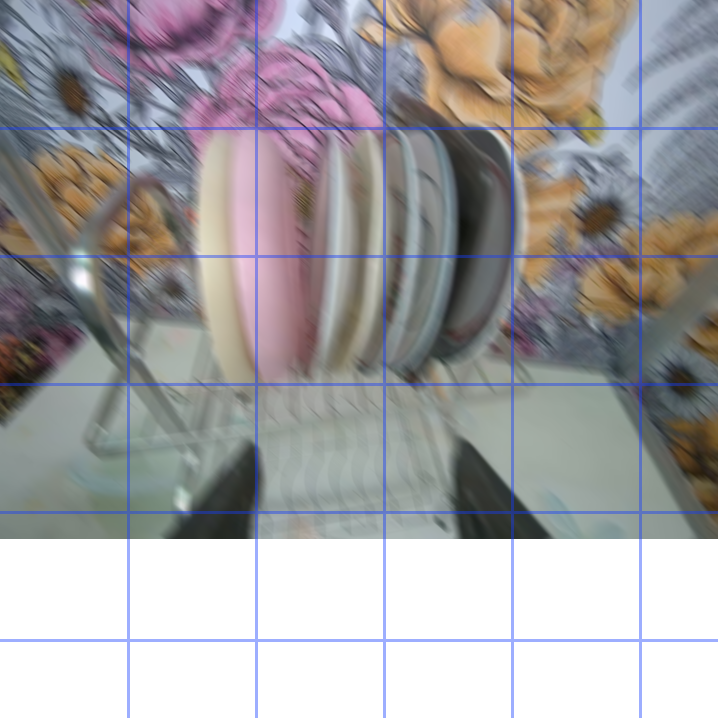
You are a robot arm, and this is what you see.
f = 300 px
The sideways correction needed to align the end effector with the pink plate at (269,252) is 0.05 metres to the left.
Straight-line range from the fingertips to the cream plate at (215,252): 0.13 metres.
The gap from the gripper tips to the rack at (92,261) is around 0.22 metres.
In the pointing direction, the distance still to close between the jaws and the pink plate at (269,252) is 0.11 metres.
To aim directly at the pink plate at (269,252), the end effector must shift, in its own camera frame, up.
